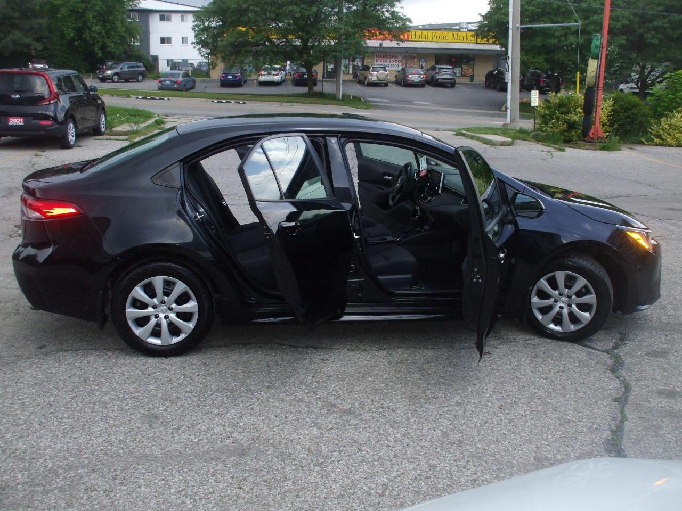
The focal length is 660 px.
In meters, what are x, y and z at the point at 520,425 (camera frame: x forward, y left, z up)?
(3.68, -0.99, -0.94)

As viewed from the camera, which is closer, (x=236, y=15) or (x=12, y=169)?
(x=12, y=169)

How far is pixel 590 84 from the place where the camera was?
16969 mm

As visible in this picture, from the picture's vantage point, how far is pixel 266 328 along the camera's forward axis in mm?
5000

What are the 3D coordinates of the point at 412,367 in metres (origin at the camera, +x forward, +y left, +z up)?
(4.39, -0.47, -0.74)

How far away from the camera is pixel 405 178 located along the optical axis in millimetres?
5465

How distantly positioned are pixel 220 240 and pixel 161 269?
43 centimetres

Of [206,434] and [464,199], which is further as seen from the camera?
[464,199]

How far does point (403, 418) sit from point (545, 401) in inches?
35.3

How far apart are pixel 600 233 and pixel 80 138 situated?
43.5 feet

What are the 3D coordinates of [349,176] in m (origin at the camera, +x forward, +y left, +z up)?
(4.26, -0.05, 0.51)

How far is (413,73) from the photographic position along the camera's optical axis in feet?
172

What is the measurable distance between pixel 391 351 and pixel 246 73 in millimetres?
36541

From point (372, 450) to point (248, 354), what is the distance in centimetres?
140

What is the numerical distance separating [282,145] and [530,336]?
7.52 ft

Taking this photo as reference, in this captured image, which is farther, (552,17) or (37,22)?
(37,22)

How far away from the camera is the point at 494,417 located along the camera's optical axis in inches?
148

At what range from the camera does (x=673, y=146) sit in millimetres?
18141

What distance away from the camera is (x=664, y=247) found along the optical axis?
752cm

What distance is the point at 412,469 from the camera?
128 inches

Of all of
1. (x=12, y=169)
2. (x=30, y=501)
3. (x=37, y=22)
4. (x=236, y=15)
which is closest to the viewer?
(x=30, y=501)

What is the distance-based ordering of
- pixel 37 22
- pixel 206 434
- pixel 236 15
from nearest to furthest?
1. pixel 206 434
2. pixel 236 15
3. pixel 37 22

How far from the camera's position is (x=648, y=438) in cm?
356
